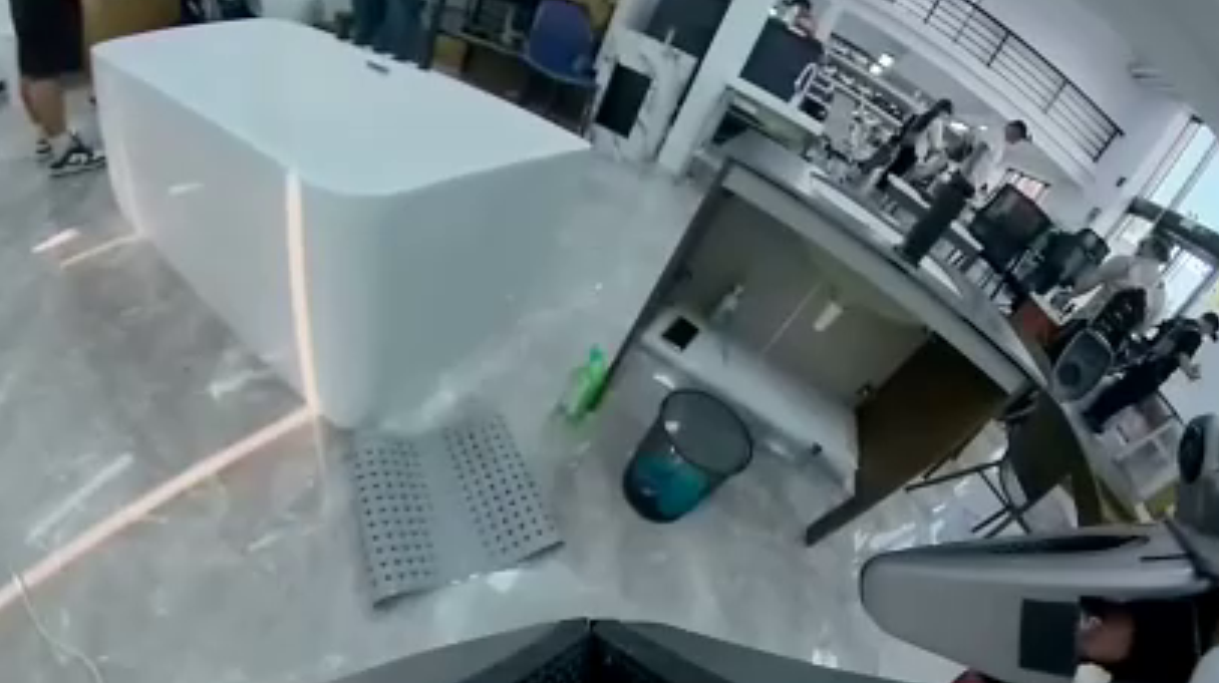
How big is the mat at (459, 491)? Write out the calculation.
Physical size ≈ 37.5 cm
Edges: (355, 523), (531, 470)
Apparent size = √((531 − 355)² + (523 − 470)²) = 184 px
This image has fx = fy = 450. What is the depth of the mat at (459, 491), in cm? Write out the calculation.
Distance from the camera = focal length × physical size ÷ apparent size = 450 × 37.5 ÷ 184 = 91.7 cm
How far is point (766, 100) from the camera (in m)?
2.444
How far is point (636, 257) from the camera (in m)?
1.936
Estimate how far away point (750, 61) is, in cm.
250.9
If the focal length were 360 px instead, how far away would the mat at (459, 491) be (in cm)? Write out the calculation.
Distance from the camera = focal length × physical size ÷ apparent size = 360 × 37.5 ÷ 184 = 73.4 cm
